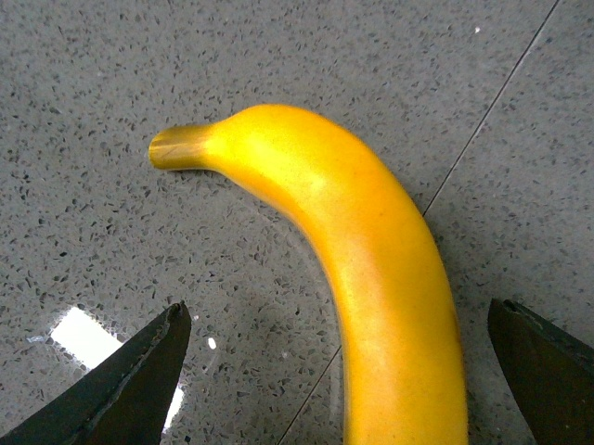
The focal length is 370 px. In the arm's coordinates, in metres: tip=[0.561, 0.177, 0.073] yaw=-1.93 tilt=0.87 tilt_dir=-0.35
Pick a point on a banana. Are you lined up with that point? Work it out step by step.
Banana: at (371, 270)
Going straight down, the gripper lands at: (319, 322)
Gap right in the picture ≈ 0.012 m
Gap up in the picture ≈ 0.010 m
Picture right, in the arm's axes = (cos(yaw), sin(yaw)) = (cos(-1.93), sin(-1.93)) = (-0.352, -0.936)
Picture up, in the arm's axes = (-sin(yaw), cos(yaw)) = (0.936, -0.352)
Move = gap right × picture right + gap up × picture up = 0.012 × (-0.352, -0.936) + 0.010 × (0.936, -0.352) = (0.005, -0.015) m
Target = tip + move = (0.561, 0.177) + (0.005, -0.015) = (0.566, 0.162) m
Distance to move = √(0.005² + (-0.015)²) = 0.016 m
Lined up (within 0.02 m)? 0.016 < 0.02, so yes
